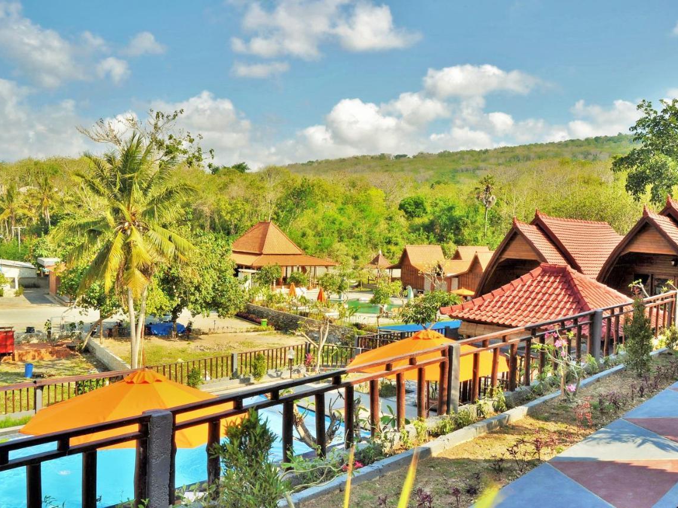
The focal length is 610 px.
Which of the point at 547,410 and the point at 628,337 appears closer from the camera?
the point at 547,410

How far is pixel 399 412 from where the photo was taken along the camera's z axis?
5523mm

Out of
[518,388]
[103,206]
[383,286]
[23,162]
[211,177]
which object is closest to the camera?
[518,388]

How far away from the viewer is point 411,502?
4309 millimetres

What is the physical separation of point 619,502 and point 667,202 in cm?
1440

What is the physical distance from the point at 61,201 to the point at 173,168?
142 feet

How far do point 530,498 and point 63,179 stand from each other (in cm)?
7249

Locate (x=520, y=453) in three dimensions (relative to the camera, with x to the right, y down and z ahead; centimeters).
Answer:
(153, 169, 516)

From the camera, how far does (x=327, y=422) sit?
1210cm

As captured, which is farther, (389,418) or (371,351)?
(371,351)

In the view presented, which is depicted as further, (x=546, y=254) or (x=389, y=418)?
(x=546, y=254)

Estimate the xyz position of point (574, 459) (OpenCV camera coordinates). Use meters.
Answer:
(1.88, 1.64, 4.89)

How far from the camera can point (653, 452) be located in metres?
4.92

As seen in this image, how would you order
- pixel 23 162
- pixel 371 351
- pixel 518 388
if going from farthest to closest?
pixel 23 162 > pixel 371 351 > pixel 518 388

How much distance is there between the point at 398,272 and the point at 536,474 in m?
45.7

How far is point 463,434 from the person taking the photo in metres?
5.65

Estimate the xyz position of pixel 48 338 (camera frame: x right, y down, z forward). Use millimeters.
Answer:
(-11578, 3379, 24570)

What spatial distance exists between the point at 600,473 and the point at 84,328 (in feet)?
87.4

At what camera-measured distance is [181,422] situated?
160 inches

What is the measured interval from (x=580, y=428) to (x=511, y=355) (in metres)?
1.10

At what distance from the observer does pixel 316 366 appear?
63.8ft

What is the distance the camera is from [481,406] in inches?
248

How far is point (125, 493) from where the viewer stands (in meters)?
9.72
